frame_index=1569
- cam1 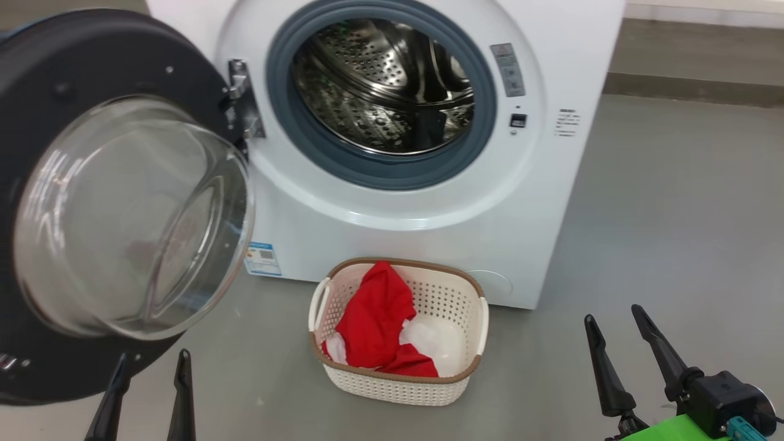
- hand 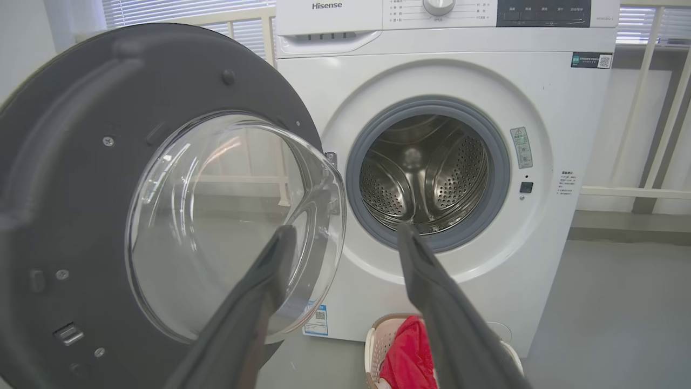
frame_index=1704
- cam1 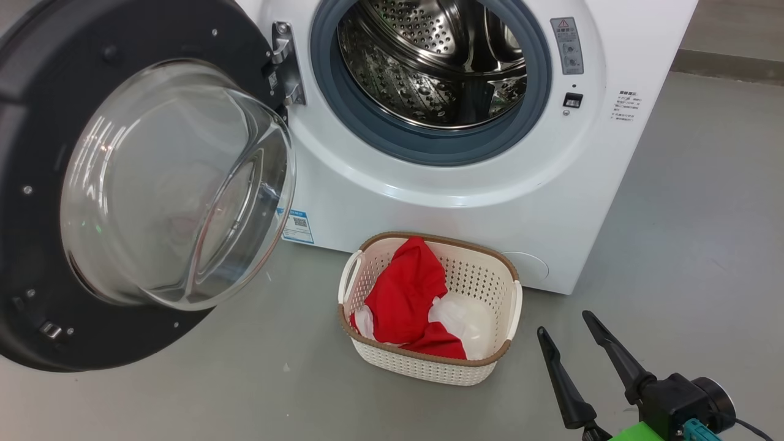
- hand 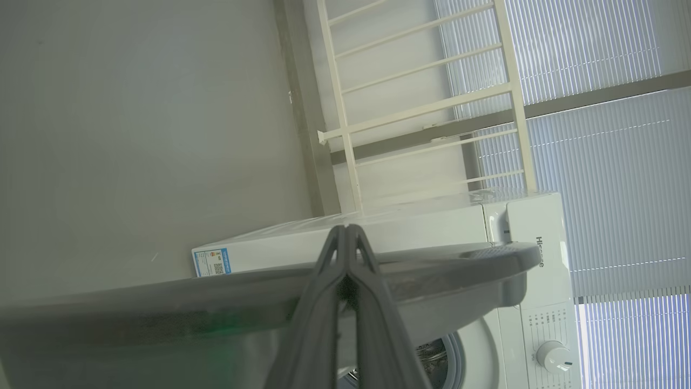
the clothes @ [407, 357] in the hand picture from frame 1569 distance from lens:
527 millimetres
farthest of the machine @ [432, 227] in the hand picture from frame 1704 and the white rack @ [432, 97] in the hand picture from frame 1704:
the white rack
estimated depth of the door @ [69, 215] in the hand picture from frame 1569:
178 millimetres
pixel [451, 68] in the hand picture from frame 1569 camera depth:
465 millimetres
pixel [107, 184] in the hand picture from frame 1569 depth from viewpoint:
197 millimetres
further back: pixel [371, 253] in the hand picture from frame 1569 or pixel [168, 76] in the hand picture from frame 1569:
pixel [371, 253] in the hand picture from frame 1569
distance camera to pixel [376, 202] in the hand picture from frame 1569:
605 millimetres
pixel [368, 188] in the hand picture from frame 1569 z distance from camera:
601 millimetres
